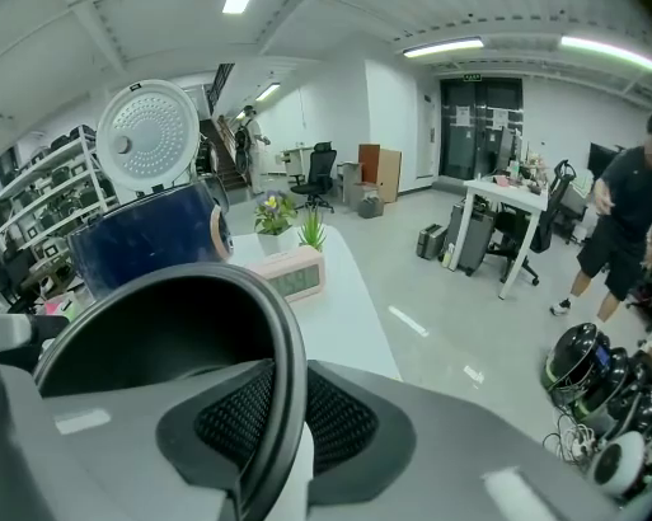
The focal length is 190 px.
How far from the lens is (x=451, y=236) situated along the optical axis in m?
1.559

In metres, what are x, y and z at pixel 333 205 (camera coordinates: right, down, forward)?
(0.144, -0.959, 3.306)

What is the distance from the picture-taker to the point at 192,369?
14.6 cm

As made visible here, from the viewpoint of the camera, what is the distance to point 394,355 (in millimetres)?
988

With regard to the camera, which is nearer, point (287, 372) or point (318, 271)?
point (287, 372)

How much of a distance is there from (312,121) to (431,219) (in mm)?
3062

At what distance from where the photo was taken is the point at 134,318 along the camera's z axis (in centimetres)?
12.2

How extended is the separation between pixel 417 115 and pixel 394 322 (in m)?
4.035

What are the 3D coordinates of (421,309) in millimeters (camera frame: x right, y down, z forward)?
(662, 328, 1269)

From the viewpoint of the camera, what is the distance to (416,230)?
92.28 inches

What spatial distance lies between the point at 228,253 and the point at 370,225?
238.1 centimetres

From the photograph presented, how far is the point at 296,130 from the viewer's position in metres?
4.028

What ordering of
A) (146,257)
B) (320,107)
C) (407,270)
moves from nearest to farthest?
1. (146,257)
2. (407,270)
3. (320,107)

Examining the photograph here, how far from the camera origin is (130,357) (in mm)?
115

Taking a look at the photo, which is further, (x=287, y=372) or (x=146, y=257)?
(x=146, y=257)

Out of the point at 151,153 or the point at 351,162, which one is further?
the point at 351,162

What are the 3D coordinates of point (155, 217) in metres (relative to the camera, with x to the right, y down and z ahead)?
(-0.218, -0.059, 0.189)

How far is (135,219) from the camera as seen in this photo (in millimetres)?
168

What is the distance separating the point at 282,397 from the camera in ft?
0.273

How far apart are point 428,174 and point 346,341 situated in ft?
16.573

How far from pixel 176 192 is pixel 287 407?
0.952 feet

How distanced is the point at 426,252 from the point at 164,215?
1.930m

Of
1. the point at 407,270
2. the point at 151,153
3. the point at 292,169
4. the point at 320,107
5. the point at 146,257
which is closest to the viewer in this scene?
the point at 146,257
